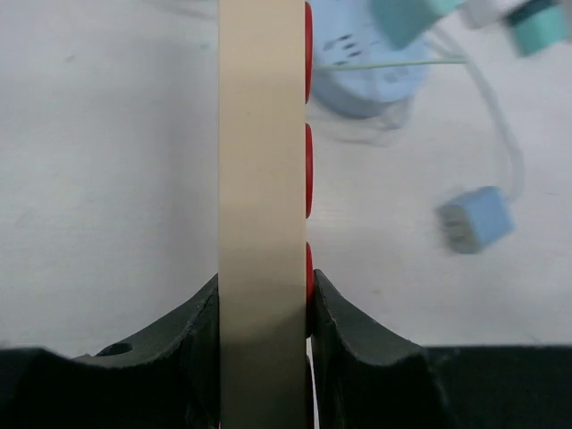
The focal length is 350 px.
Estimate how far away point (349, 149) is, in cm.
26.2
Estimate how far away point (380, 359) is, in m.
0.06
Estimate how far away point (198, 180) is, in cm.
21.6
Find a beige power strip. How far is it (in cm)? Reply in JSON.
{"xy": [261, 33], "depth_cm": 10.0}
